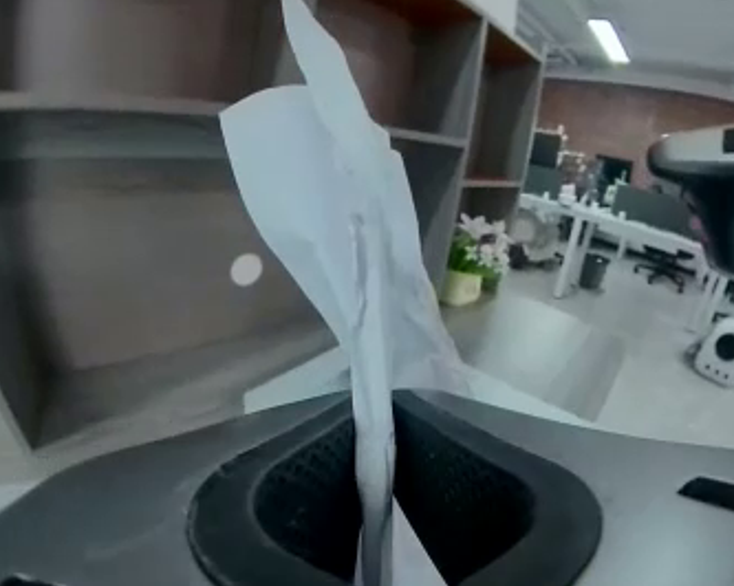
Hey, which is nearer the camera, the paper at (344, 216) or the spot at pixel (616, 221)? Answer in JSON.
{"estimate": "paper at (344, 216)"}

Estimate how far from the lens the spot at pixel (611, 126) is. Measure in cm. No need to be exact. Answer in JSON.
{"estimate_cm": 350}

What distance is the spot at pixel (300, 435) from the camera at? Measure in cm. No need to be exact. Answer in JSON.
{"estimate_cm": 8}

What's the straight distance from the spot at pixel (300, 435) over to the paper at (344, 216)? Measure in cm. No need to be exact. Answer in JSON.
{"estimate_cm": 7}

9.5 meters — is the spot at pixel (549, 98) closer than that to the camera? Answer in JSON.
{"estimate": true}

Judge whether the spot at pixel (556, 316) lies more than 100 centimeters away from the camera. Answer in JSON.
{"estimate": false}

